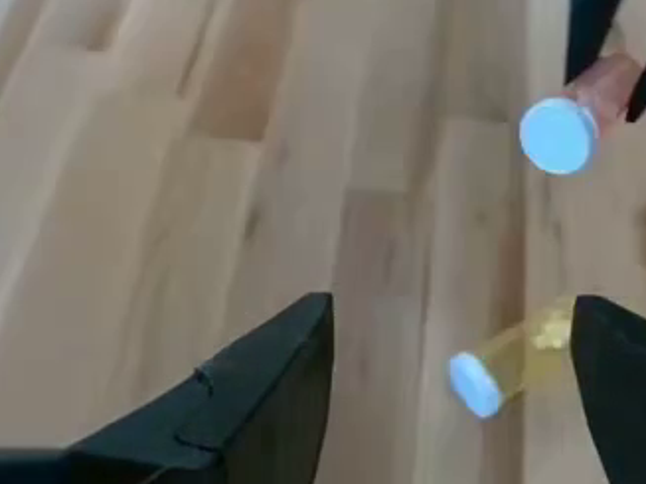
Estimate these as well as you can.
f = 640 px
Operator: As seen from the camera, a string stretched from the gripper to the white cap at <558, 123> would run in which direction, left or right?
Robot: Right
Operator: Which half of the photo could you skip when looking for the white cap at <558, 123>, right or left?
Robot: Left
